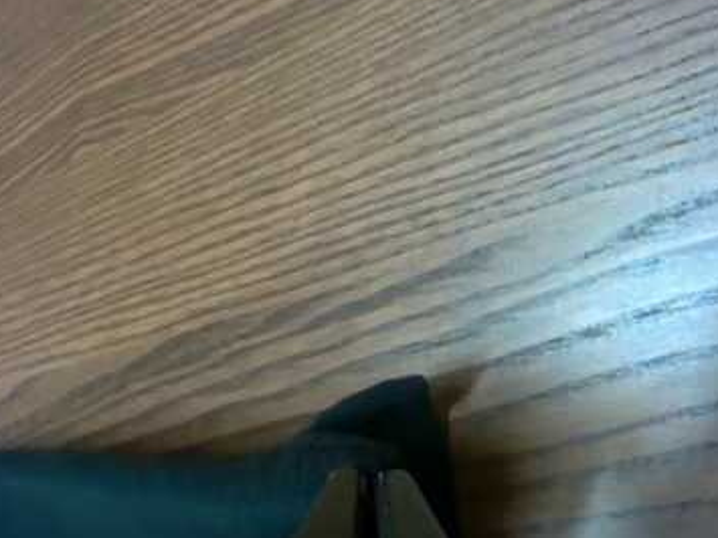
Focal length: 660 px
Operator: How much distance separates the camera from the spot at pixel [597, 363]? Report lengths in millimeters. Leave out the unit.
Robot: 153
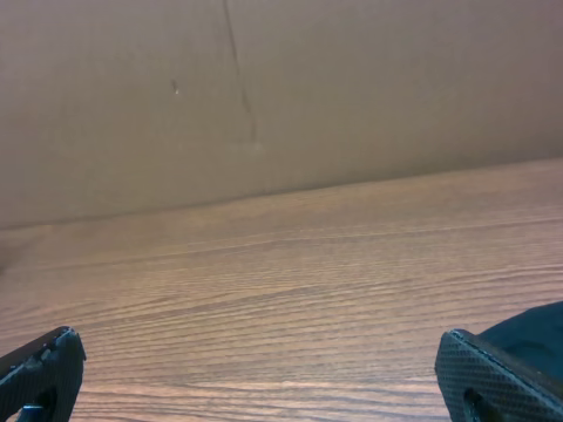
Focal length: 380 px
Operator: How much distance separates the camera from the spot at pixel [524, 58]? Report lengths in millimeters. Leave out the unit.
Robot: 534
